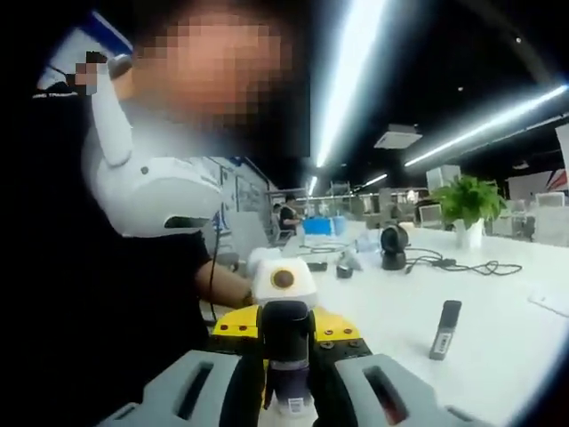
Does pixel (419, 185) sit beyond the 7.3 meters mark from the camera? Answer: no
